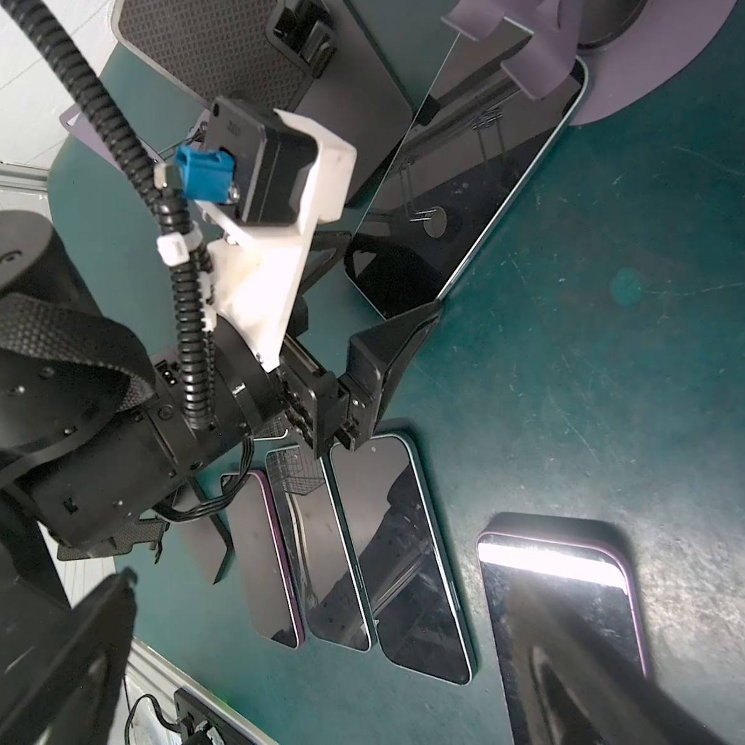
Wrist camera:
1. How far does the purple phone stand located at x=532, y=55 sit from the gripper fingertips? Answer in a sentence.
The Euclidean distance from the gripper fingertips to the purple phone stand located at x=532, y=55 is 17.9cm.
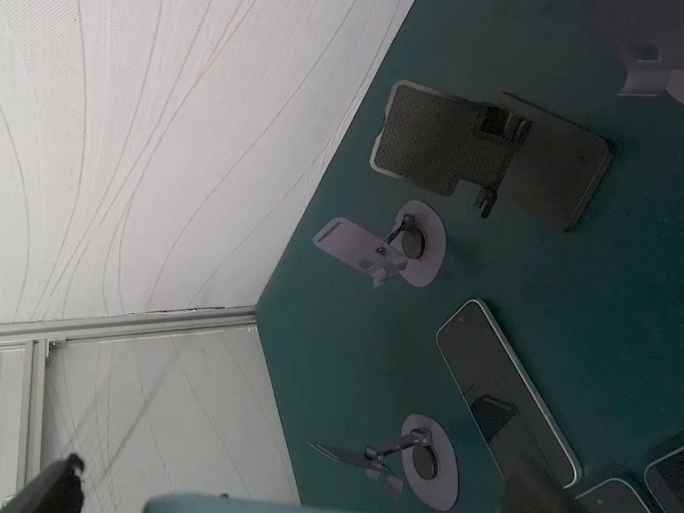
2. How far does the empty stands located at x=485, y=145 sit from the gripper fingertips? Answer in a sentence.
The Euclidean distance from the gripper fingertips to the empty stands located at x=485, y=145 is 29.0cm.
